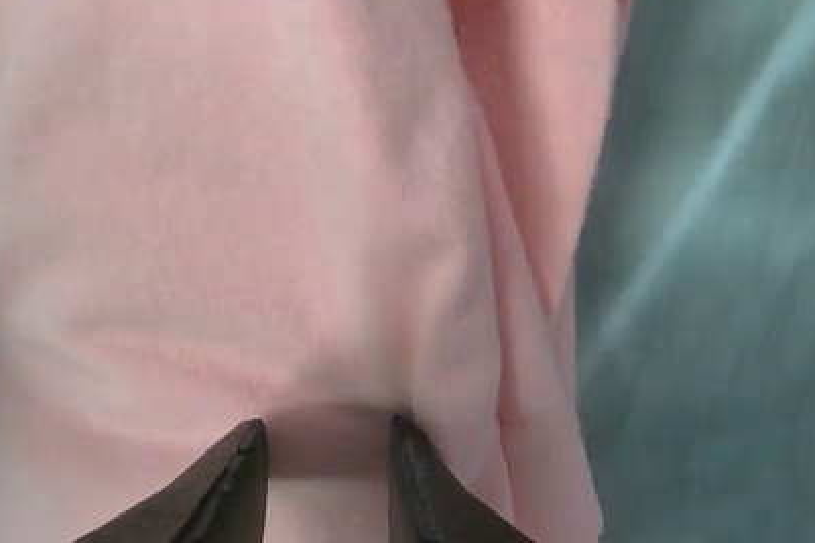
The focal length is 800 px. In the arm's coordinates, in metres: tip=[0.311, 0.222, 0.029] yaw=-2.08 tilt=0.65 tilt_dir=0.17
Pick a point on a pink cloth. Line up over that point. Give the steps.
Pink cloth: pixel (171, 114)
Going straight down, the gripper lands at: (332, 435)
Gap right in the picture ~ -0.031 m
Gap up in the picture ~ 0.058 m
Picture right, in the arm's axes = (cos(yaw), sin(yaw)) = (cos(-2.08), sin(-2.08)) = (-0.487, -0.873)
Picture up, in the arm's axes = (-sin(yaw), cos(yaw)) = (0.873, -0.487)
Move = gap right * picture right + gap up * picture up = -0.031 * (-0.487, -0.873) + 0.058 * (0.873, -0.487) = (0.066, -0.001) m
Goal = tip + move = (0.311, 0.222) + (0.066, -0.001) = (0.377, 0.221) m
Distance to move = sqrt(0.066**2 + (-0.001)**2) = 0.066 m
Already lined up (within 0.02 m)? 0.066 >= 0.02, so no
